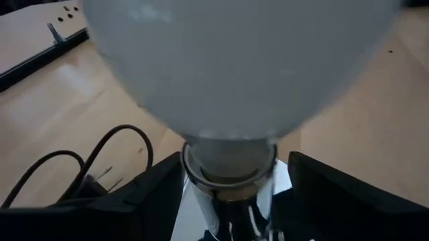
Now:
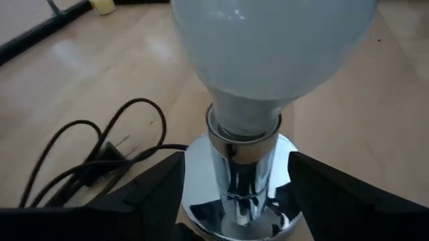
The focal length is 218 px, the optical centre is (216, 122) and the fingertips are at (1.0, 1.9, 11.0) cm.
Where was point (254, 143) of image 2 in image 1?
[246, 184]
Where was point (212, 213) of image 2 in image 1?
out of view
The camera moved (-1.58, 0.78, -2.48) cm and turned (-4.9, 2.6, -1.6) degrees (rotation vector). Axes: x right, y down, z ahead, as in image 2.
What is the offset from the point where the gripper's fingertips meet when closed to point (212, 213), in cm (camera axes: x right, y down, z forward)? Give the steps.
Match in image 1: out of view, so can't triangulate
Depth ≈ 14.6 cm
Right of the camera = (x - centre x) × depth / focal length = (212 - 216) × 14.6 / 218 = -0.3 cm
Down from the camera = (y - centre y) × depth / focal length = (213 - 122) × 14.6 / 218 = 6.1 cm
Offset = (right, down, depth) - fingertips = (-0.3, 6.1, 14.6) - (1.0, 1.9, 11.0) = (-1.3, 4.2, 3.6) cm
Would the fingertips close on that exact spot? no
